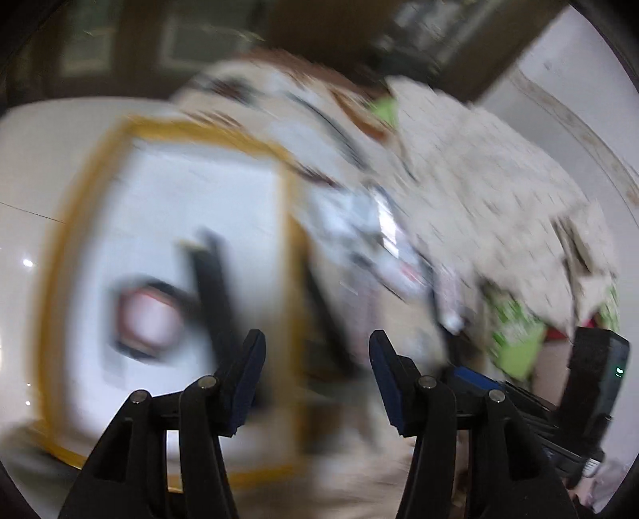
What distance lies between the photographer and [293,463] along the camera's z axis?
14.5 centimetres

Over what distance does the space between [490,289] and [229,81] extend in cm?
59.5

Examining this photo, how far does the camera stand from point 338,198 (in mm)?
253

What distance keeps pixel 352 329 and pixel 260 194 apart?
0.162m

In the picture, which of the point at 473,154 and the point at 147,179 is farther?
the point at 473,154

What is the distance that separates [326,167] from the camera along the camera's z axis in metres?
0.311

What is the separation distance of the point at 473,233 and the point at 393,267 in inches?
7.01

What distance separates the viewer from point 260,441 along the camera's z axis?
14.4cm

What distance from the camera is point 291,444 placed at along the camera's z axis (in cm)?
15.4

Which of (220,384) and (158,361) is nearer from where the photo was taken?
(220,384)

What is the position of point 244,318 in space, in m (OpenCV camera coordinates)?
(-0.056, 0.037, 0.180)

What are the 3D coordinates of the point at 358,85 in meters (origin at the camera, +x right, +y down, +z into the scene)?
(0.113, -0.516, 0.541)

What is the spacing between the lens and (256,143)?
0.223m

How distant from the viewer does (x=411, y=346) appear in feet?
0.816

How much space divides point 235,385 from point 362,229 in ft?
0.708

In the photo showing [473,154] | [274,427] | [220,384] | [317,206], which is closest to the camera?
[220,384]

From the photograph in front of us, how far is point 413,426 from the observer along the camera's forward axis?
0.061 meters
